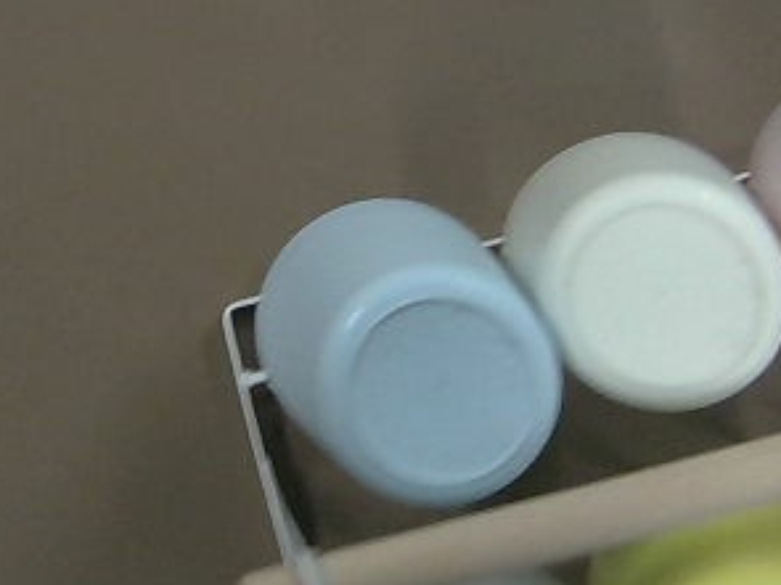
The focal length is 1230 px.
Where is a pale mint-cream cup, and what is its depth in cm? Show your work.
Location: (652, 271)
Edges: (579, 144), (730, 396)
Apparent size = sqrt((730 - 579)**2 + (396 - 144)**2) = 294 px
Actual size ~ 7.2 cm
Depth = focal length * actual size / apparent size = 1230 * 7.2 / 294 = 30.1 cm
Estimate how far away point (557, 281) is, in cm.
29.1
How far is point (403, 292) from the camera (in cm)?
28.5
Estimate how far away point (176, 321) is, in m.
0.441
